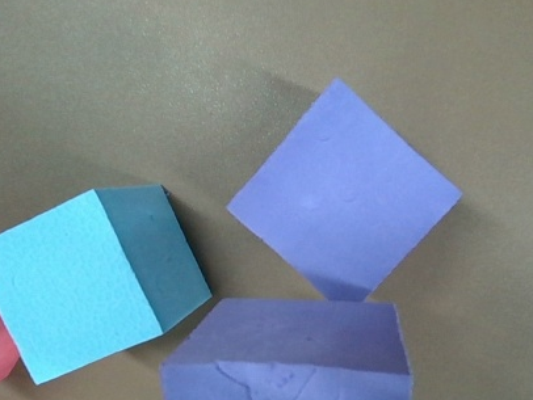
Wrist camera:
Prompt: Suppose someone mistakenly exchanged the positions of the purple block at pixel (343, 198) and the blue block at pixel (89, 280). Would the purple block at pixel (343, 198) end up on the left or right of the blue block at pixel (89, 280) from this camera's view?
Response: left

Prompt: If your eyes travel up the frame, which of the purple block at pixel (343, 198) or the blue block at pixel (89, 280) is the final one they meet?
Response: the purple block

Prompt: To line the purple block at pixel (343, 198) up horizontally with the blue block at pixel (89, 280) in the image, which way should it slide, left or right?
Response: left

